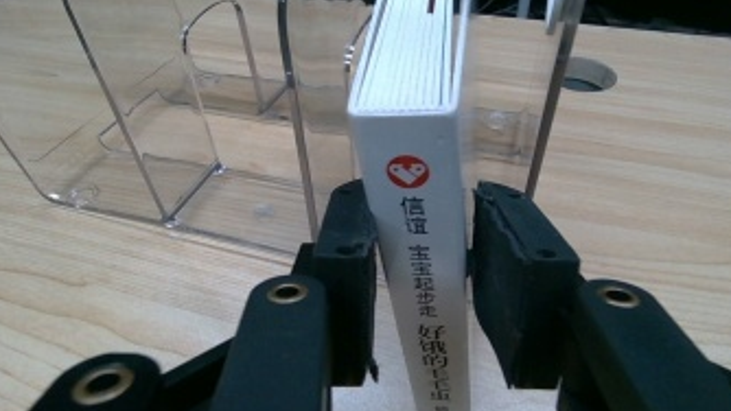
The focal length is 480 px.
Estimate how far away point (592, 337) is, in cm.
6.5
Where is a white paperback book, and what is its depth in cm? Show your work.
Pixel: (405, 97)
Endpoints: (369, 195), (466, 194)
Apparent span = sqrt((466 - 369)^2 + (195 - 194)^2) = 97 px
Real span ≈ 1.6 cm
Depth = focal length * real span / apparent span = 480 * 1.6 / 97 = 7.9 cm
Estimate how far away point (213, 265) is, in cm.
21.6
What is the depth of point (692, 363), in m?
0.057
